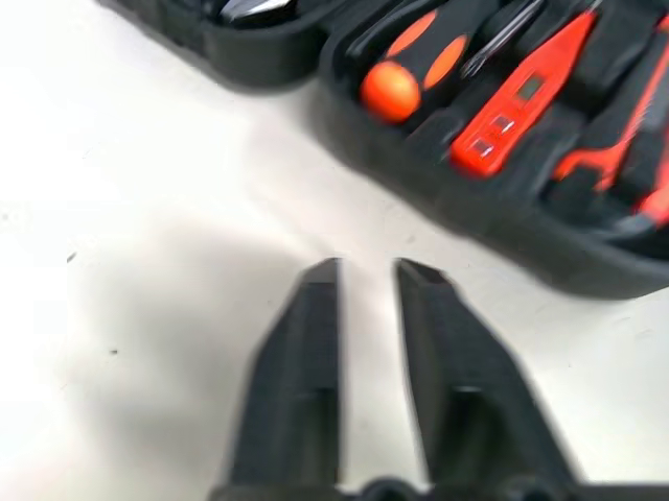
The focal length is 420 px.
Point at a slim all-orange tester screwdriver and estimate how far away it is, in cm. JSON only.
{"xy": [484, 145], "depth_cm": 12.9}
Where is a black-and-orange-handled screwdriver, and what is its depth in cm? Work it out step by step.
Location: (412, 75)
Edge pixels: (405, 31), (457, 75)
Size in the image = sqrt((457 - 405)^2 + (75 - 31)^2) = 68 px
Actual size ≈ 2.4 cm
Depth = focal length * actual size / size in the image = 420 * 2.4 / 68 = 14.8 cm
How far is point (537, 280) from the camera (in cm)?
13.1
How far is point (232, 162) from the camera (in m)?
0.147
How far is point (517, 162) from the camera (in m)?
0.129
